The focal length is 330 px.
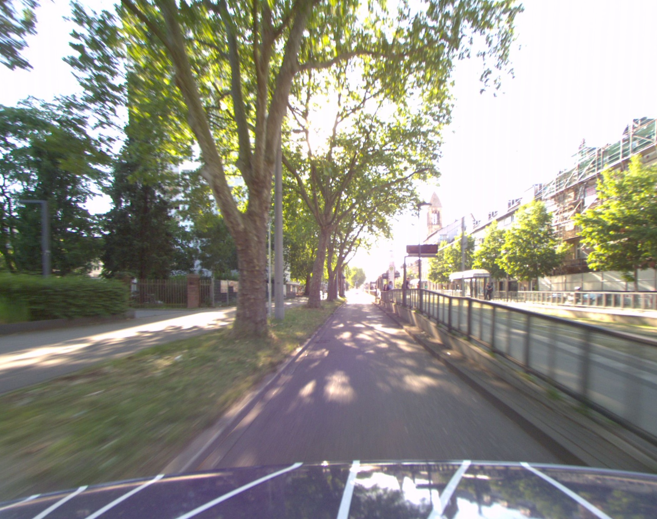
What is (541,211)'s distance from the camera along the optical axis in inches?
1593

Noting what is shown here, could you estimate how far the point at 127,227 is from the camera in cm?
2330

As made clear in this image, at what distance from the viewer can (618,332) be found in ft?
33.1

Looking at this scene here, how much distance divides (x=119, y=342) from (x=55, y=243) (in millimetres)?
12425

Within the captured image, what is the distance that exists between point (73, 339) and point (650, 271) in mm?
39338

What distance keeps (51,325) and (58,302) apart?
2.35 ft

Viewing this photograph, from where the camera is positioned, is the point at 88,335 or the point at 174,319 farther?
the point at 174,319

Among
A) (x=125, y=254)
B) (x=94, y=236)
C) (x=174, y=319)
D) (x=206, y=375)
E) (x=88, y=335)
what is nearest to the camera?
(x=206, y=375)

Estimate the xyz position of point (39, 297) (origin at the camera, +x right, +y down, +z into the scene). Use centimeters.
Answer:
(-874, 125, 1075)

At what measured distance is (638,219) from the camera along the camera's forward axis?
2461 cm

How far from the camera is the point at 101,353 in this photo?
7.78 meters

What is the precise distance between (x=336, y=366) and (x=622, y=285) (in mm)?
35982

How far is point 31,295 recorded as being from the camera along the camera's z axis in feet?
35.2

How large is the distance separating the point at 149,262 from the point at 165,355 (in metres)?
18.1

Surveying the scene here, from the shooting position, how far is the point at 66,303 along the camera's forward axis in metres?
11.3

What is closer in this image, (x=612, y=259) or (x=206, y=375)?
(x=206, y=375)

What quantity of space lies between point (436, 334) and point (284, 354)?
418cm

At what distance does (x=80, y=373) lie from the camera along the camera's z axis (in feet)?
19.7

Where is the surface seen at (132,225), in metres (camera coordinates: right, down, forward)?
(-12.76, -2.10, 23.36)

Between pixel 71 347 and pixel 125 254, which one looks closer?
pixel 71 347

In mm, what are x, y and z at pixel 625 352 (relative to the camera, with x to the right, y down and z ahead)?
(7143, 2205, 6993)

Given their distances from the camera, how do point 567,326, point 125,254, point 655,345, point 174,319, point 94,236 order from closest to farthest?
point 655,345
point 567,326
point 174,319
point 94,236
point 125,254

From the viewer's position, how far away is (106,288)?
43.3 ft
